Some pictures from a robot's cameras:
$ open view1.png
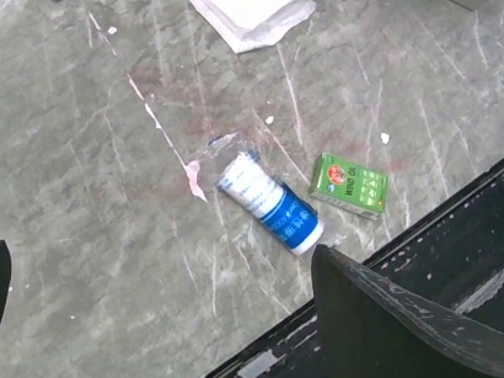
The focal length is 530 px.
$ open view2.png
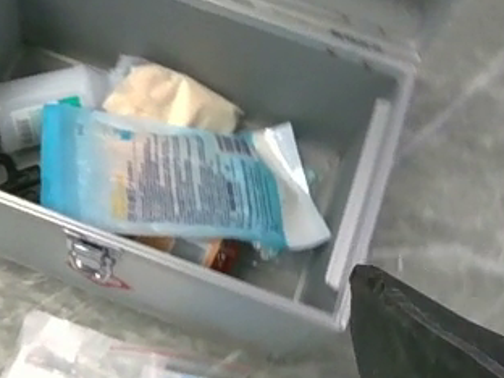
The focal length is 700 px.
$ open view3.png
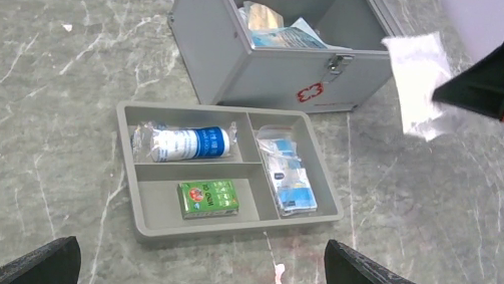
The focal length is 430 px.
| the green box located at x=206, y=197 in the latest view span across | 37 millimetres |
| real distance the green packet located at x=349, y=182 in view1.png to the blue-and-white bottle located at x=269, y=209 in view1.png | 76 millimetres |
